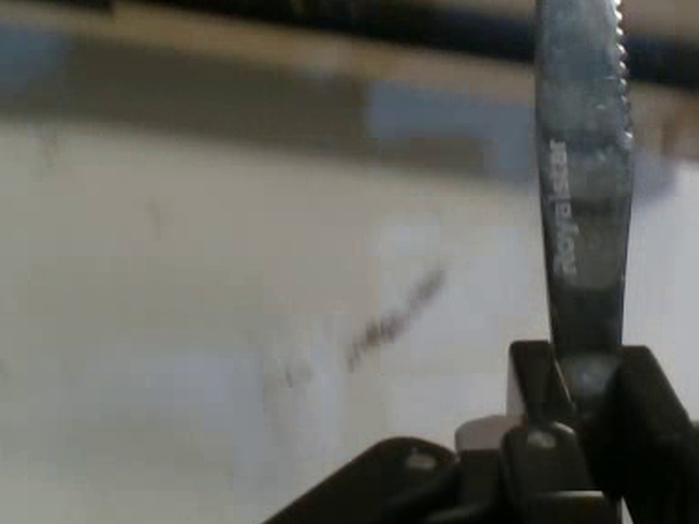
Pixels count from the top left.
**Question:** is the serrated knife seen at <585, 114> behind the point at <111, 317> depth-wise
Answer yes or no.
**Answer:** No.

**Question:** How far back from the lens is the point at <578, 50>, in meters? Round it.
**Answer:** Roughly 0.18m.

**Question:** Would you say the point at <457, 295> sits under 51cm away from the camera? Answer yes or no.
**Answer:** Yes.

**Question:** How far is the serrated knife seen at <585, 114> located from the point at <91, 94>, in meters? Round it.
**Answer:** Roughly 0.25m.

